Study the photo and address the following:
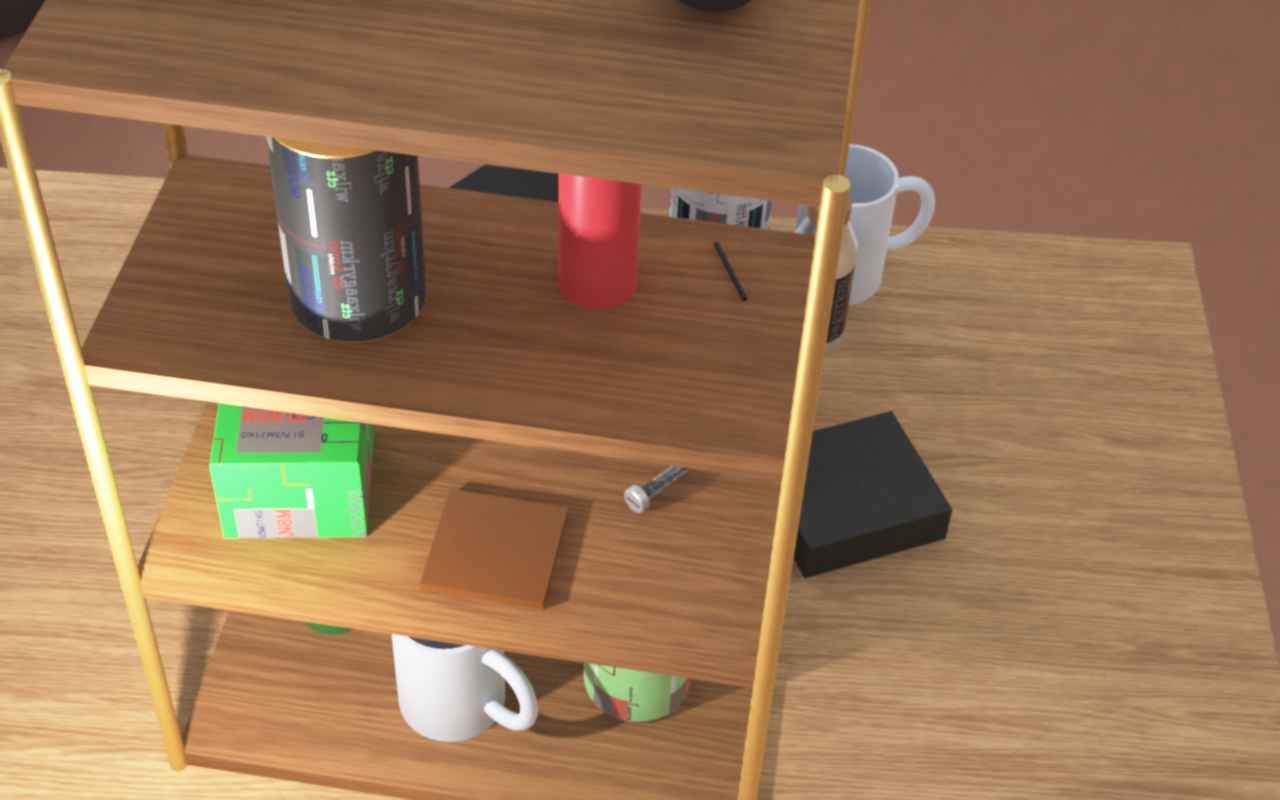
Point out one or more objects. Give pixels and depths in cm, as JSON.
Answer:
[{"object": "bolt", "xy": [643, 494], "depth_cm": 104.7}, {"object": "can", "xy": [349, 238], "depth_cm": 85.2}]

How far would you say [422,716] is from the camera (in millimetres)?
1133

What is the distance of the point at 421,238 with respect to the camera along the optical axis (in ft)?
2.926

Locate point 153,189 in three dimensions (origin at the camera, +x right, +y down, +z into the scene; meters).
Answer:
(-0.382, -0.165, 1.495)

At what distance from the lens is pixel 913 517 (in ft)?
4.109

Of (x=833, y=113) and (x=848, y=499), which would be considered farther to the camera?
(x=848, y=499)

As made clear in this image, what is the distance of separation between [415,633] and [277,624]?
8.78 inches

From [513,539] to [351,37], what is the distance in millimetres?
334

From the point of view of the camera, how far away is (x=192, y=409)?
1339 mm

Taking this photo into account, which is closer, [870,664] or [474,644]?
[474,644]

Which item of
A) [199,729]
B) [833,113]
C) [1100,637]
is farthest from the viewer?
[1100,637]

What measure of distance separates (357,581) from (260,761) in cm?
18.1

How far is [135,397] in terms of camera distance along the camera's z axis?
134.5 centimetres

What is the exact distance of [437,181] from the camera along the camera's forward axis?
8.189 feet

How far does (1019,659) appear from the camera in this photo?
1218 mm

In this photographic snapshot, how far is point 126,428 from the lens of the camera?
132.5 centimetres

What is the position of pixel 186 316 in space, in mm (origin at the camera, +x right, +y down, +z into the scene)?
(-218, -40, 914)

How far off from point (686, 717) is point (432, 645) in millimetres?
162
